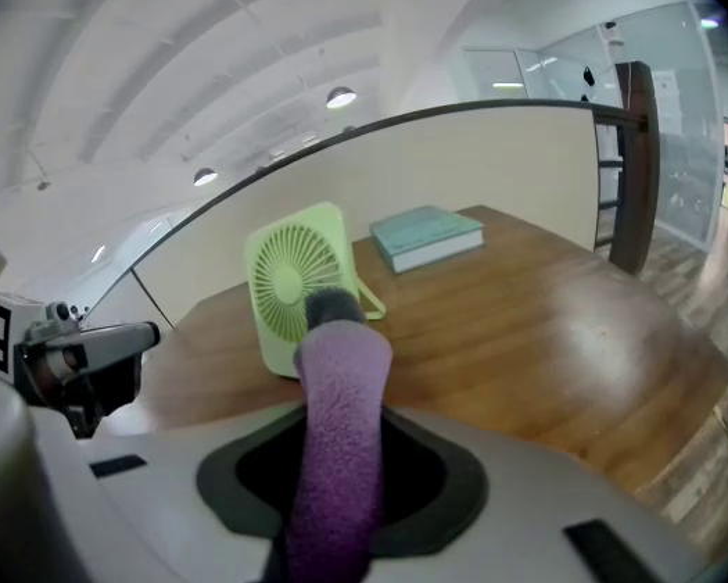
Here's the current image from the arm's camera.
### Guess how far the surface at (230,124) is from the lens. Report lengths in centimetres.
318.8 cm

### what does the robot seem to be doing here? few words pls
possibly dusting or reaching for a small fan

### How far does the rolled purple fleecy cloth at pixel (340,415) lie from the point of view of this shot? Report lengths in centimetres.
7.3 cm

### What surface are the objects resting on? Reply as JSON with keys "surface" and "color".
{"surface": "wooden table", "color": "brown"}

### I'd like the distance from the camera to the surface at (397,131). Report lengths in centimetres.
43.8 cm

### The surface at (429,354) and the surface at (427,128): which is further from the camera?
the surface at (427,128)

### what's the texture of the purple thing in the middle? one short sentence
It has a soft, fuzzy, fleece-like texture.

